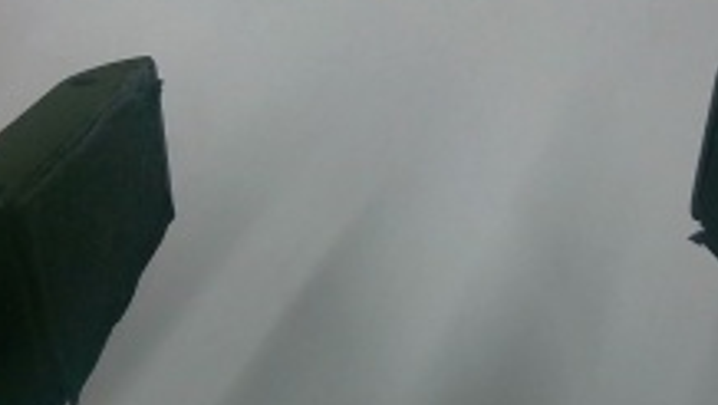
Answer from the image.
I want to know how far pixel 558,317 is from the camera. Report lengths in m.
Maybe 0.13 metres.
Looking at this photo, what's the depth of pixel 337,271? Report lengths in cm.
Around 13 centimetres.
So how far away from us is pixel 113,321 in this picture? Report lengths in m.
Approximately 0.09 metres.
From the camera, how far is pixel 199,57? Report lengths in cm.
Roughly 16 centimetres.
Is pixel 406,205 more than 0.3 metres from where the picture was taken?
No
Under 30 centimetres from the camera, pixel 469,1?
Yes
